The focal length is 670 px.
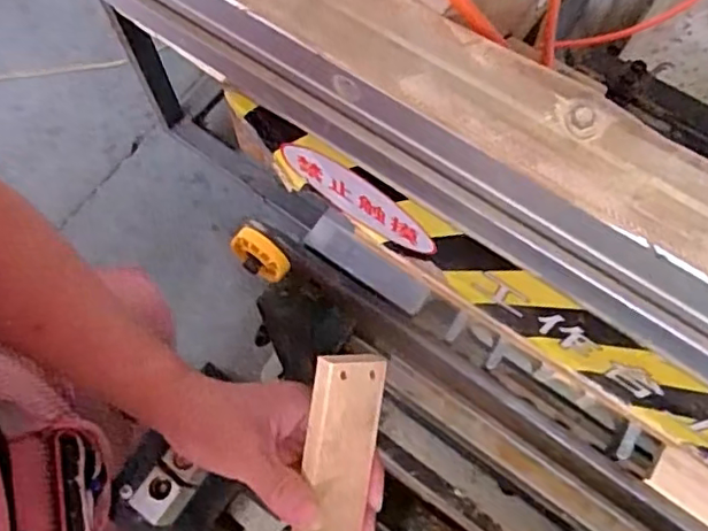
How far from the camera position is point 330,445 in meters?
0.383

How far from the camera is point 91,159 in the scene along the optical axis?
4.942 ft

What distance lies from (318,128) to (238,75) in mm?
52

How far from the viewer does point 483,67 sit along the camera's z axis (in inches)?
10.16

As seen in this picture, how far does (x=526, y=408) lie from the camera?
465 mm

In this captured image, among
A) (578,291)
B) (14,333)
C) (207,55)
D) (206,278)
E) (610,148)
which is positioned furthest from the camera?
(206,278)

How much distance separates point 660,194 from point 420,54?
0.103 metres

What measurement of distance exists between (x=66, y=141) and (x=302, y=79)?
1.366m

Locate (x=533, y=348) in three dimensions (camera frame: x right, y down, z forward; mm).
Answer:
(101, 44, 386)

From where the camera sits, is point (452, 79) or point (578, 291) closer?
point (452, 79)

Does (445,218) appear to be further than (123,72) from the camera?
No

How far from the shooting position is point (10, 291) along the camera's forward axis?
0.395 meters

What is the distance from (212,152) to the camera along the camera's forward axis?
1491 millimetres

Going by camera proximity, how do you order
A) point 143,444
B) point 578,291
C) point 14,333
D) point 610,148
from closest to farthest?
point 610,148 < point 578,291 < point 14,333 < point 143,444

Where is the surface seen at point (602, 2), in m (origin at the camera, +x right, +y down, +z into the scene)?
(0.340, -0.362, 0.890)

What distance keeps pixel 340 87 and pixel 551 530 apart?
2.302ft

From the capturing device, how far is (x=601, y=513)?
57.3cm

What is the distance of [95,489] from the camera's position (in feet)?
1.629

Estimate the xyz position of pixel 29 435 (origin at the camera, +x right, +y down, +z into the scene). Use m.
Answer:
(-0.227, 0.115, 0.478)

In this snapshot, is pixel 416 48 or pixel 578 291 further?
pixel 578 291

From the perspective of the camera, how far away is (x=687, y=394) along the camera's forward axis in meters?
0.322

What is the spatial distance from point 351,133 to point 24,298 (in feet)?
0.736

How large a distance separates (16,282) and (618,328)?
1.089ft
